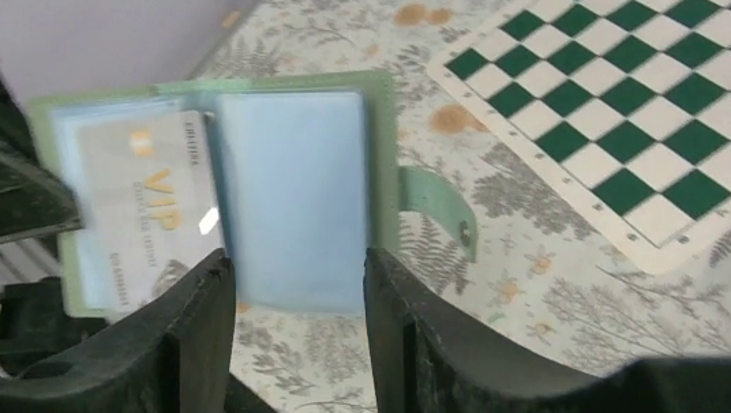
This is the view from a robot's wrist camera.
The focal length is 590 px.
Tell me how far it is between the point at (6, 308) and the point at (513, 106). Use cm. 51.0 centimetres
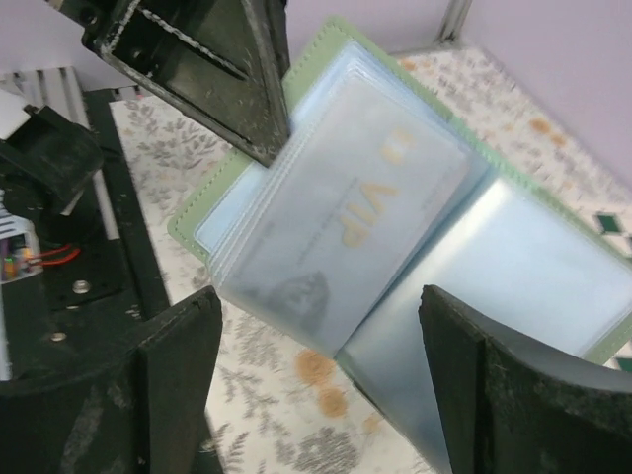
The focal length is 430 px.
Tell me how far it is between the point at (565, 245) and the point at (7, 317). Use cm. 48.4 centimetres
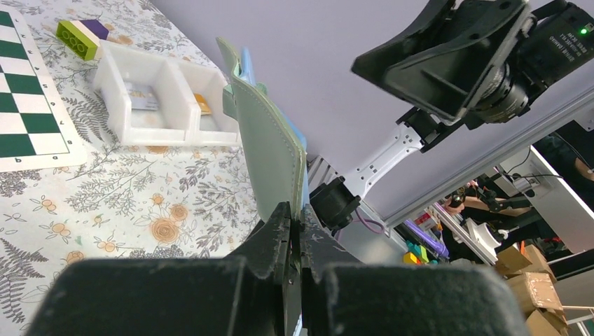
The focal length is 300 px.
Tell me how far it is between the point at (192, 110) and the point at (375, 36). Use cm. 47.1 centimetres
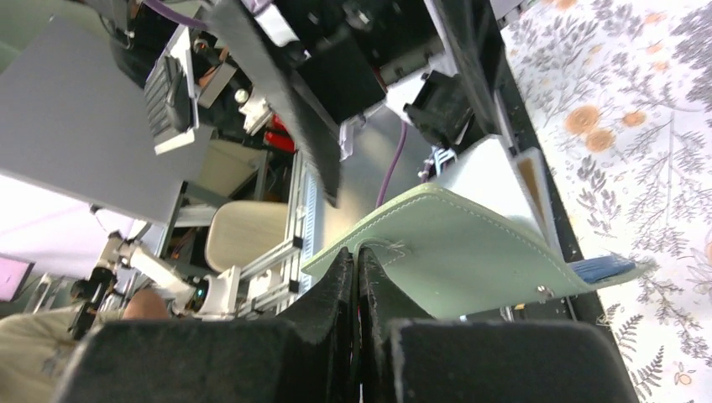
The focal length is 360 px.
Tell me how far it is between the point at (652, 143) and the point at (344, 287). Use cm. 43.7 centimetres
